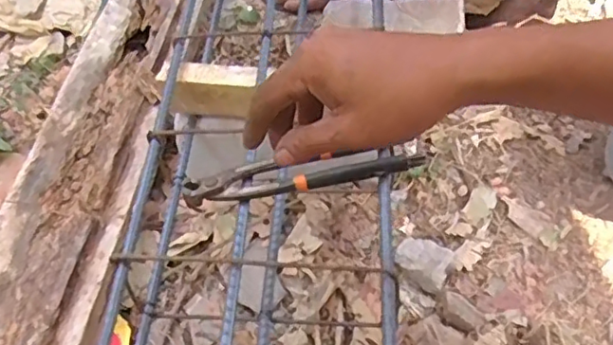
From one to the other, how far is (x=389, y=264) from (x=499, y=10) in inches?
20.06

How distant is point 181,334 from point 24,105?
0.42 m

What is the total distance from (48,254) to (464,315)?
448 millimetres

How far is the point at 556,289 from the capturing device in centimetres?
66.0

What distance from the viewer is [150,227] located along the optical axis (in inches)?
29.26

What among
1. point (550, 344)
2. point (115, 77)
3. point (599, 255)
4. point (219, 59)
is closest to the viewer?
point (550, 344)

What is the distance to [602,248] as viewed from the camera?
68.5cm

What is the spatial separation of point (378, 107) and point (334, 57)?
39mm

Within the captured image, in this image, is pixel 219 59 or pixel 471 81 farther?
pixel 219 59

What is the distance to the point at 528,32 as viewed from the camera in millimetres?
326

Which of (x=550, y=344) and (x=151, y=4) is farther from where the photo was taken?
(x=151, y=4)

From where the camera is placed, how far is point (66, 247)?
65.1 centimetres

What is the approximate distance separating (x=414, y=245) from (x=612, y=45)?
400 mm

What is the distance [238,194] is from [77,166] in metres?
0.29

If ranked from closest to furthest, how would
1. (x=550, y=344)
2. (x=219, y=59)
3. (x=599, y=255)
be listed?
1. (x=550, y=344)
2. (x=599, y=255)
3. (x=219, y=59)

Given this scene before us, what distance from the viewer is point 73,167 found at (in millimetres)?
718

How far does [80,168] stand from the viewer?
0.72m

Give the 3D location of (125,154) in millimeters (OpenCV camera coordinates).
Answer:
(-220, -21, 736)

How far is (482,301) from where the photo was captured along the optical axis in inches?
25.84

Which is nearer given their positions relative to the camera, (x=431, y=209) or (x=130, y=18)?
(x=431, y=209)

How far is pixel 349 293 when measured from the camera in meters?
0.66

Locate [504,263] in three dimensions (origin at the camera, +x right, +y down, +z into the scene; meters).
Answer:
(0.222, 0.102, 0.678)

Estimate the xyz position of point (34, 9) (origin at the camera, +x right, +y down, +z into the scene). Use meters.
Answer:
(-0.421, -0.252, 0.935)
